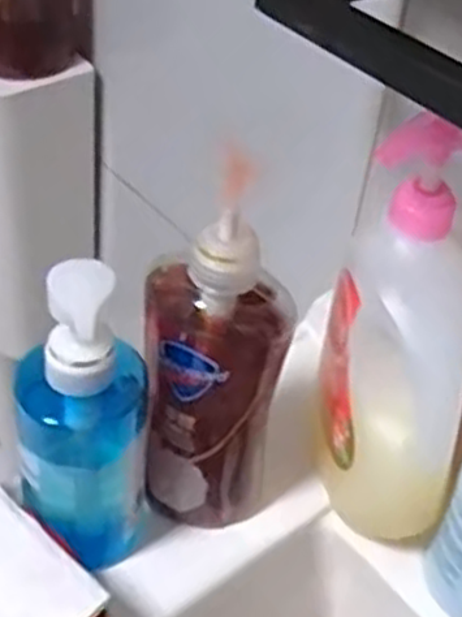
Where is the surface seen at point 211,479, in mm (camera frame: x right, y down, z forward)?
(-11, 97, 527)

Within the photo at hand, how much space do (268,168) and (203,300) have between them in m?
0.535

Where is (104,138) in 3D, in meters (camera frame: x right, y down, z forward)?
(-0.126, -0.169, 0.880)

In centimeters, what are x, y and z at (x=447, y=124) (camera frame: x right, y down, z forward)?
(11.1, -9.5, 45.3)

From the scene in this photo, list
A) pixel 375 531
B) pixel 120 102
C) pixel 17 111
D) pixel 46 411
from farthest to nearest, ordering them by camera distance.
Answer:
pixel 17 111 > pixel 120 102 > pixel 375 531 > pixel 46 411

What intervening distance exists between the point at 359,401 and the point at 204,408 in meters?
0.089

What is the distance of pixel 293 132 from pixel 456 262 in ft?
1.651

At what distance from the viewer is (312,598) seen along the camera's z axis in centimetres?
57.8

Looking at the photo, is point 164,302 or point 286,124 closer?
point 164,302

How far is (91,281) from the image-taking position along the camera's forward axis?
16.24 inches

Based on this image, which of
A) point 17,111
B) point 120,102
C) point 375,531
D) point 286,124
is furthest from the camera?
point 17,111

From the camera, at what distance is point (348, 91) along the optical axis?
0.961 metres

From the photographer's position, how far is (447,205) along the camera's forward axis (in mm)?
483

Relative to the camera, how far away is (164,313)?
1.575 feet

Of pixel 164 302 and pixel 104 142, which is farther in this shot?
pixel 104 142

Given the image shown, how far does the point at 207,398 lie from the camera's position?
19.06 inches

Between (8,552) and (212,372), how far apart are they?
0.138 metres

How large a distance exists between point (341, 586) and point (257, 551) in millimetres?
64

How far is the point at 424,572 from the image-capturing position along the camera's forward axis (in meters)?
0.559

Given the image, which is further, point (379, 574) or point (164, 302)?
point (379, 574)

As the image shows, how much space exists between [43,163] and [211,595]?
987 mm

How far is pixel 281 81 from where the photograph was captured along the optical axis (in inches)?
36.54

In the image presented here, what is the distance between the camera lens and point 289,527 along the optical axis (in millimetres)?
562
